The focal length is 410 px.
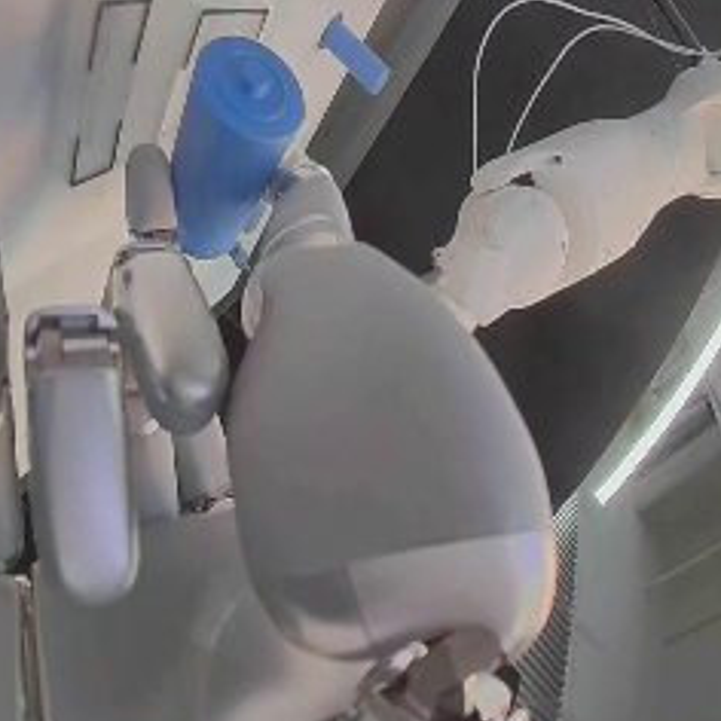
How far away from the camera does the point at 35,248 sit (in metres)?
0.123

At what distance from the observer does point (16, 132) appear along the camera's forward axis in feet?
0.269

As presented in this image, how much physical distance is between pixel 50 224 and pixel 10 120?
52mm

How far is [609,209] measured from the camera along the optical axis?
1.137 ft

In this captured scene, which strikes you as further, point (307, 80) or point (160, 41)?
point (307, 80)

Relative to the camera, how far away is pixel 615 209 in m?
0.346

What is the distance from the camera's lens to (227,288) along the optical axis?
471 mm

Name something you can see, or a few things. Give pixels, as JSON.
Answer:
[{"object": "blue peg", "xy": [233, 139]}]

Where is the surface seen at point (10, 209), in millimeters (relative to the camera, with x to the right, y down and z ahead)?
(-115, -37, 99)

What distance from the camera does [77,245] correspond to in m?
0.149

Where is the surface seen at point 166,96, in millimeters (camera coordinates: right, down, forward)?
(-64, -71, 115)

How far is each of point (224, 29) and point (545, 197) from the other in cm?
30.7

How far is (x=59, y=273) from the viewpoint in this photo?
0.488ft

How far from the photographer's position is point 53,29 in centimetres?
7.2

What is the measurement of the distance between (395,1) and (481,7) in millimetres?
407
